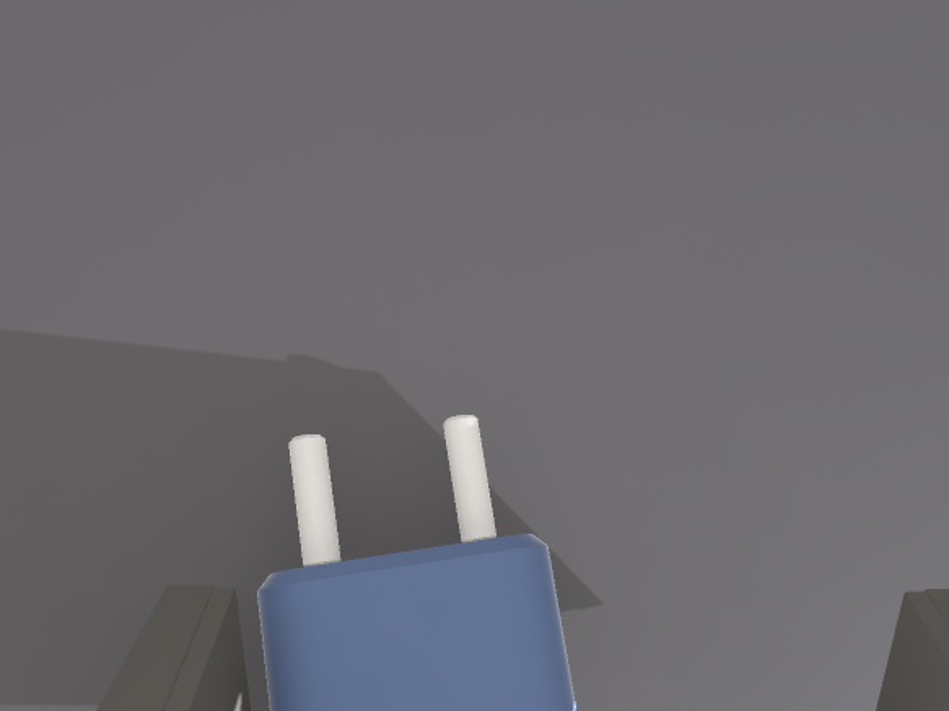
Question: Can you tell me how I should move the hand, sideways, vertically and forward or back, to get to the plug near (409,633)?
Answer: Left: 17 mm, then up: 4 mm, then forward: 0 mm

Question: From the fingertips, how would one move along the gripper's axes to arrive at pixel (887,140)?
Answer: Right: 54 mm, then up: 44 mm, then forward: 69 mm

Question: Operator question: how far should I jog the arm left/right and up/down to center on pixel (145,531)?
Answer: Left: 51 mm, then up: 7 mm

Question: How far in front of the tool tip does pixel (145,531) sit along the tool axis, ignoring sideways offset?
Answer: 16 mm

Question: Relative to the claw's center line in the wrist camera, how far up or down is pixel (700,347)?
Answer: Up: 20 mm

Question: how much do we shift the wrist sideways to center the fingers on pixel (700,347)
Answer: Right: 22 mm

